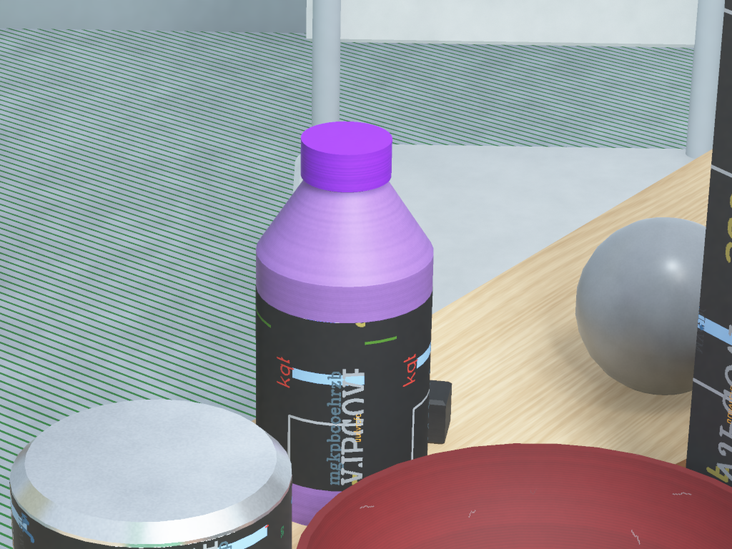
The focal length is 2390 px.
How far from the camera would you say the ball seen at [644, 304] is in cm?
About 86.7 cm.
The bottle seen at [343, 319] — depth in cm?
About 77.7 cm.
So how far is the ball seen at [644, 304] from the bottle seen at [343, 319] in cm?
About 14.0 cm.
Which one is less deep in the scene, pixel [277, 472] or pixel [633, 135]?
Pixel [277, 472].
Looking at this photo, what's the depth of pixel [245, 402] in cm?
About 290.5 cm.
